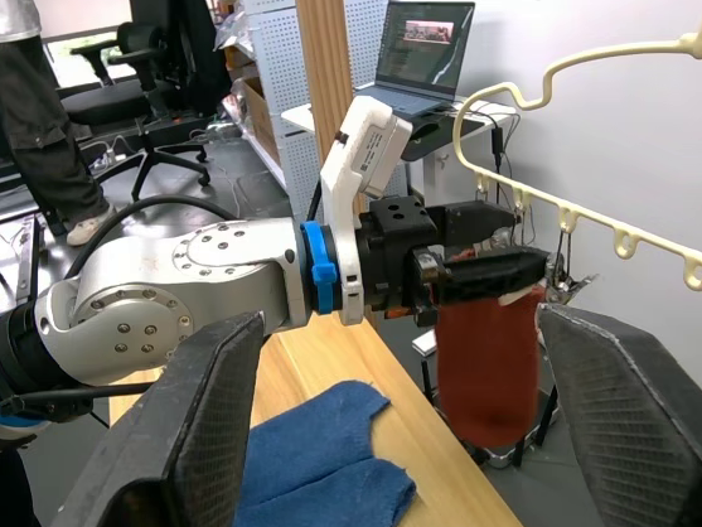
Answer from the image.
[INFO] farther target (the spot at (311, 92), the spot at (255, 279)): the spot at (311, 92)
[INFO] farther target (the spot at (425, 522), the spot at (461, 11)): the spot at (461, 11)
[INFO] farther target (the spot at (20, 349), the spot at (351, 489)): the spot at (351, 489)
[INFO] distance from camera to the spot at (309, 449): 17.1 in
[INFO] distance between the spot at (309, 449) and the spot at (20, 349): 10.2 in
